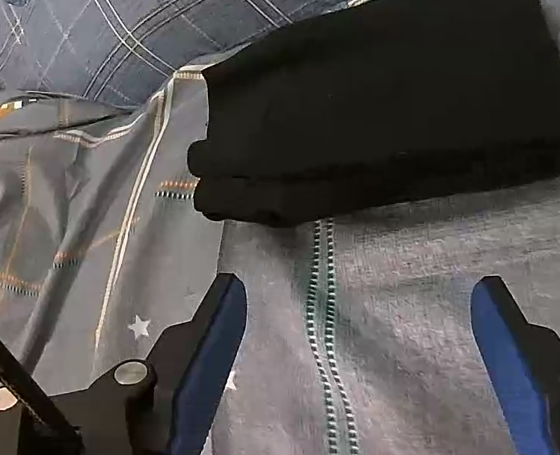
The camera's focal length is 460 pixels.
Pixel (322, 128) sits 23 centimeters from the camera.
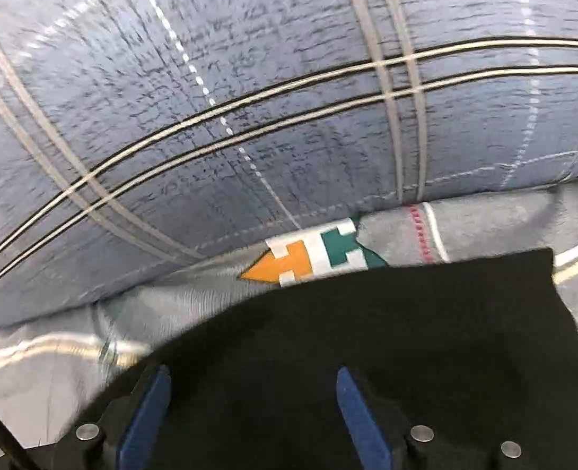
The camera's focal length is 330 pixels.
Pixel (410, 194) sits 20 centimeters from the camera.
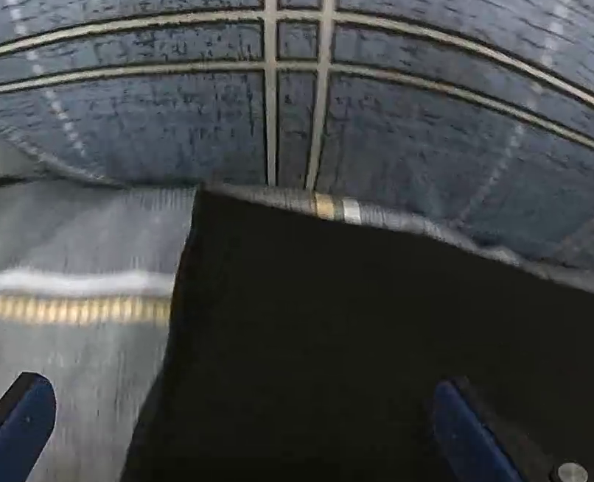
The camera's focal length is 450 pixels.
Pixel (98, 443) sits 12 centimeters from the camera.
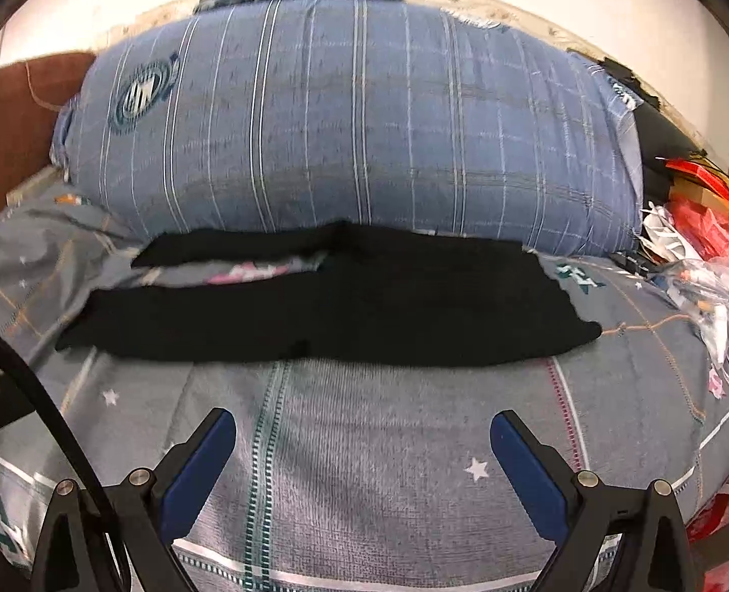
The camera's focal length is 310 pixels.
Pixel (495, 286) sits 32 centimeters from the camera.
